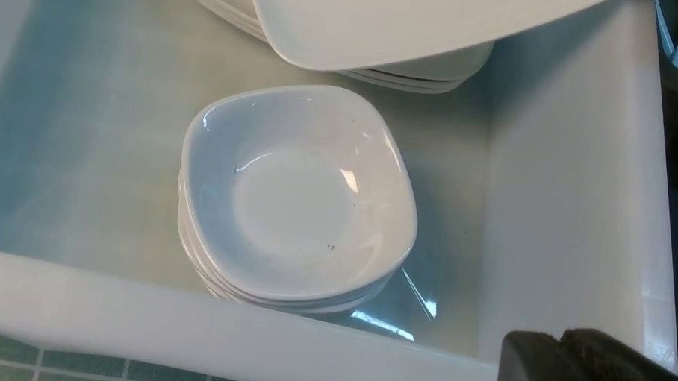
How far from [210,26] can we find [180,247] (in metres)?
0.17

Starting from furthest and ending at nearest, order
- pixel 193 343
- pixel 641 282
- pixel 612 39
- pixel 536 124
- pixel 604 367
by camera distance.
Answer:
pixel 536 124
pixel 612 39
pixel 641 282
pixel 193 343
pixel 604 367

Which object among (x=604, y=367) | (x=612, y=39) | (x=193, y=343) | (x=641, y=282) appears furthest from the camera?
(x=612, y=39)

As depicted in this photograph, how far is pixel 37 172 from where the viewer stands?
0.41m

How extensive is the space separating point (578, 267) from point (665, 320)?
0.06 metres

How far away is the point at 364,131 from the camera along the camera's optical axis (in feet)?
1.30

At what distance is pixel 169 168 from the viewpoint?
1.420ft

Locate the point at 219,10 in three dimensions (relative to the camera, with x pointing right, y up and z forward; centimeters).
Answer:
(-8.1, 12.2, 45.6)

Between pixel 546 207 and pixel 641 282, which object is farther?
pixel 546 207

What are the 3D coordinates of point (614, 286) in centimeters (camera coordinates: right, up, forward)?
(13.0, -4.6, 33.1)

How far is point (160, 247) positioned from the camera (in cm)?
41.0

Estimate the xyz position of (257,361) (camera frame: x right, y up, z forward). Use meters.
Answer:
(-0.032, -0.067, 0.260)

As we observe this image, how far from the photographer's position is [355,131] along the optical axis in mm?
396

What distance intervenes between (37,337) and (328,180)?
7.74 inches

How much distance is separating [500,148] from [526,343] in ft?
1.27

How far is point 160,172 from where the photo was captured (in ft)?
1.41

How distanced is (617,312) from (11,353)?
0.32 meters

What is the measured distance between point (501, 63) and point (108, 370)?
34.7cm

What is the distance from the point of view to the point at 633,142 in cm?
35.2

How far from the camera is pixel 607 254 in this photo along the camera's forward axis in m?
0.34

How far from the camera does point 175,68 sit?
0.46 m

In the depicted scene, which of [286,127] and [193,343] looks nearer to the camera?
[193,343]

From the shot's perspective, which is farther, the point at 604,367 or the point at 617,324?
the point at 617,324
